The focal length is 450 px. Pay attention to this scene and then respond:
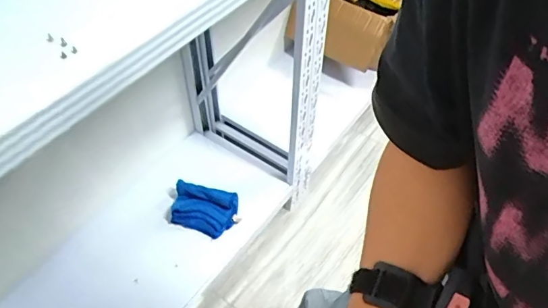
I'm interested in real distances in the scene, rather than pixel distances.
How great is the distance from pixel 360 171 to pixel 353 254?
12.82 inches

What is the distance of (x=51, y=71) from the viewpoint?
69.6 cm

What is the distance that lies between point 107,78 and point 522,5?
18.23 inches

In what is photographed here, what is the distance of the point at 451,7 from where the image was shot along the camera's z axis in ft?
0.902

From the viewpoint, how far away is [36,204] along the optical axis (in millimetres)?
1183

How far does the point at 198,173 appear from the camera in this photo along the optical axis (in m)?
1.533

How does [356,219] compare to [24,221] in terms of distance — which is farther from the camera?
[356,219]

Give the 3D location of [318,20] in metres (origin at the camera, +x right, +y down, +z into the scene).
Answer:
(0.097, -0.289, 0.983)

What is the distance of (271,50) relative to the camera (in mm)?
1687

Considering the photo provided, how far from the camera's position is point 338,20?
1.548m

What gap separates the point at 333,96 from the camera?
153.2 cm

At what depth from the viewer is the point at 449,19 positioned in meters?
0.283

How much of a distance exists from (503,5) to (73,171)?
115.4cm

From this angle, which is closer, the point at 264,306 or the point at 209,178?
the point at 264,306

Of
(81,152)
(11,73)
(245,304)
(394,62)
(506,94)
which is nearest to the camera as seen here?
(506,94)

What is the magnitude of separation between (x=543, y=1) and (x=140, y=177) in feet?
4.362

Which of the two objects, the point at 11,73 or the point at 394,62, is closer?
the point at 394,62

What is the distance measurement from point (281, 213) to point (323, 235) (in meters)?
0.153

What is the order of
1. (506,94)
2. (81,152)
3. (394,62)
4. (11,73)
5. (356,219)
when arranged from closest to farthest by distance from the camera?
(506,94) < (394,62) < (11,73) < (81,152) < (356,219)

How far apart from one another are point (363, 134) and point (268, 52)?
0.466 m

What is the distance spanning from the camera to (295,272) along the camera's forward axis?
4.382 feet

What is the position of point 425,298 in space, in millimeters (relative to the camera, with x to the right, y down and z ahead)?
(117, 112, 351)

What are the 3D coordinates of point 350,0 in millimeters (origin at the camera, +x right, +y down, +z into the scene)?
(273, -548, 1620)
